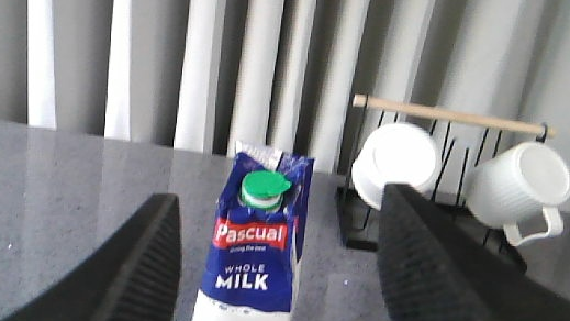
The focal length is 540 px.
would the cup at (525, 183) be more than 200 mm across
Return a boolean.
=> false
